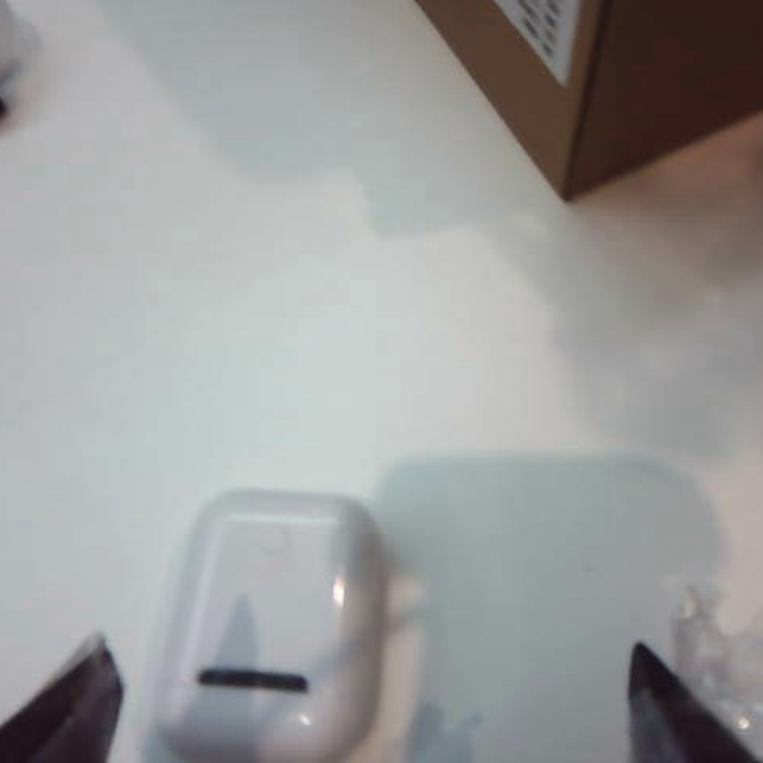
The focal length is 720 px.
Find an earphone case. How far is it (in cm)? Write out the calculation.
Position in the image: (271, 622)
Opposite edges: (168, 620), (383, 641)
Apparent span = sqrt((383 - 168)^2 + (641 - 620)^2) = 216 px
Actual span ≈ 4.8 cm
Depth = focal length * actual span / apparent span = 720 * 4.8 / 216 = 16.0 cm
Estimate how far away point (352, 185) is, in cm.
22.8
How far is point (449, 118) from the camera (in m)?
0.239
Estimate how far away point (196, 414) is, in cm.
19.7
